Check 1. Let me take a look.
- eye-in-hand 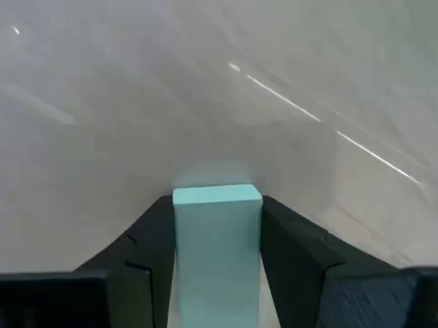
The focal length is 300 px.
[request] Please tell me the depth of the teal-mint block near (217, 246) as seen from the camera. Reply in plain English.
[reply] As far as I can tell, the teal-mint block near (217, 246) is 101 mm from the camera.
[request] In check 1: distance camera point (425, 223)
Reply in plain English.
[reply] The estimated depth of point (425, 223) from the camera is 134 mm.
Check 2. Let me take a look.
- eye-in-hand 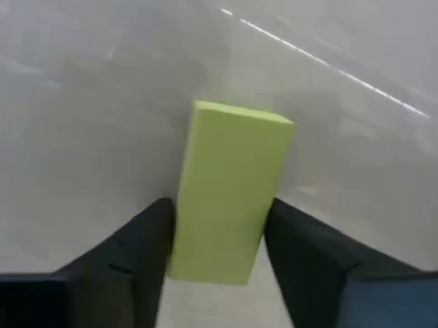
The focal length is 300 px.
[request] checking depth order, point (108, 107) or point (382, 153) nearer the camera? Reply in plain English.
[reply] For point (108, 107) versus point (382, 153), closer to the camera is point (108, 107).
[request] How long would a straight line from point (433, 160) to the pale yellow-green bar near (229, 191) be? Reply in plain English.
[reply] Point (433, 160) and the pale yellow-green bar near (229, 191) are 87 mm apart.
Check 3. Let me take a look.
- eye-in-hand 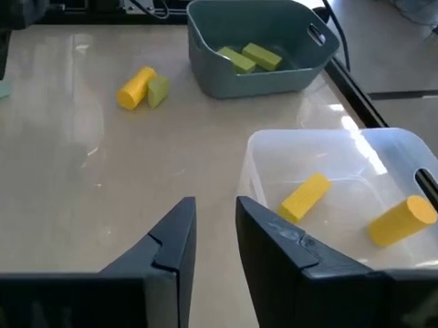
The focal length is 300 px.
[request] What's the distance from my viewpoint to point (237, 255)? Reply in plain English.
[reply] Point (237, 255) lies at roughly 296 mm from the camera.
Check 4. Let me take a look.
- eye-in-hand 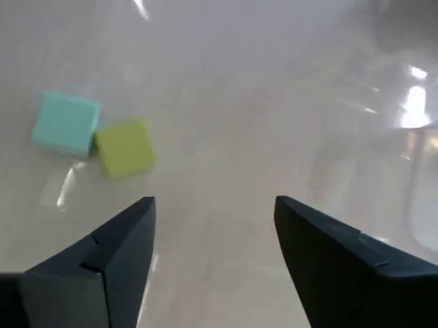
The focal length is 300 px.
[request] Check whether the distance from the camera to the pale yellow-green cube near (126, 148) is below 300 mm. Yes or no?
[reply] Yes.
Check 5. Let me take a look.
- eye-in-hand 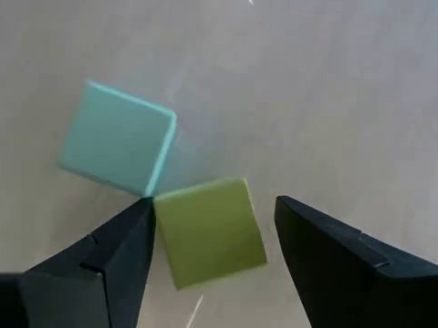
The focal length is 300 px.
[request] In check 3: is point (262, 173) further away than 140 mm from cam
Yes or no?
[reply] Yes.
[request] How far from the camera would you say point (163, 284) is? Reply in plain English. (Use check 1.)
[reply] Looking through the camera, point (163, 284) is about 79 mm away.
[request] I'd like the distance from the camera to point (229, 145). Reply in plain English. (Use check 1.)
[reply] The range from the camera to point (229, 145) is 111 mm.
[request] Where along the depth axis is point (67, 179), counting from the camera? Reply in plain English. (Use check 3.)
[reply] Point (67, 179) is at a depth of 307 mm.
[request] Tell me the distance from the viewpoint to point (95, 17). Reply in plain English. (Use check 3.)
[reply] The camera depth at point (95, 17) is 475 mm.
